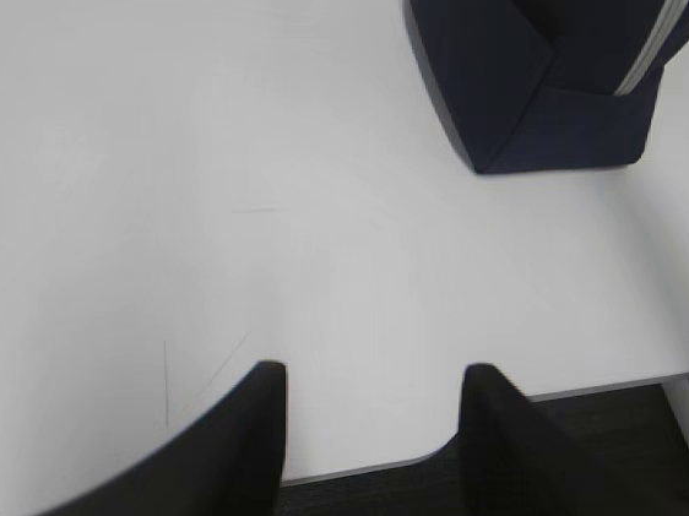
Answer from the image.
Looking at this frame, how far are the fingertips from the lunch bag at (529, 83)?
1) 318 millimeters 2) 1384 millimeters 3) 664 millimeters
1) 318 millimeters
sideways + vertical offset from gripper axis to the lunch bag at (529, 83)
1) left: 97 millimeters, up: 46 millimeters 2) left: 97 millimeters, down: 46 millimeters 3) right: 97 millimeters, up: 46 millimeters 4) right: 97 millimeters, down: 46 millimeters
3) right: 97 millimeters, up: 46 millimeters
